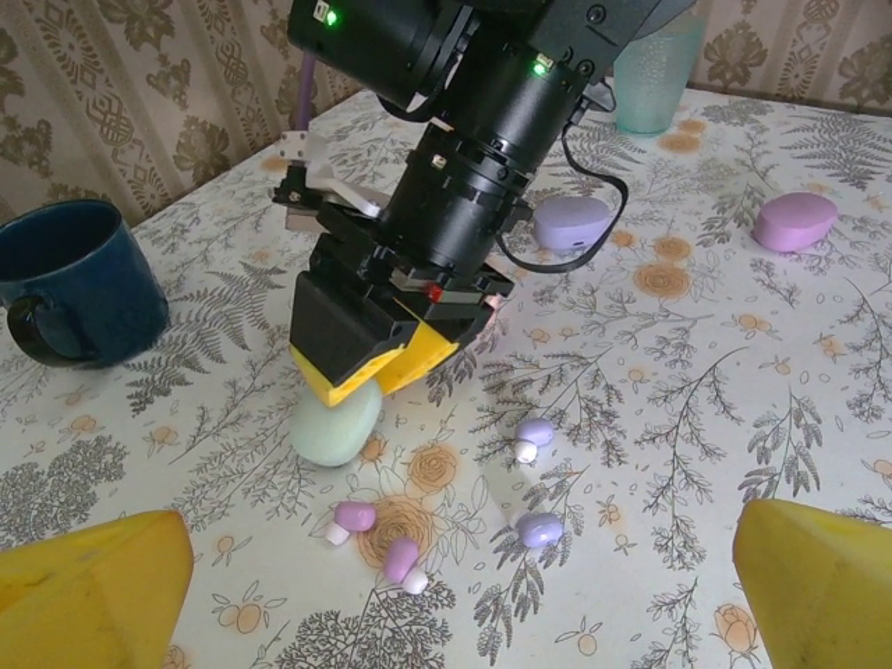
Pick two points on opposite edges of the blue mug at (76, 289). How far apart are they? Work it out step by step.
True span ≈ 11.9 cm
Edge pixels: (39, 207), (111, 366)
Span in the image = √((111 − 39)² + (366 − 207)²) = 175 px
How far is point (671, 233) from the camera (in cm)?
43.6
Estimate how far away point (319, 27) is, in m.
0.215
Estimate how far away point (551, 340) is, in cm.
36.4
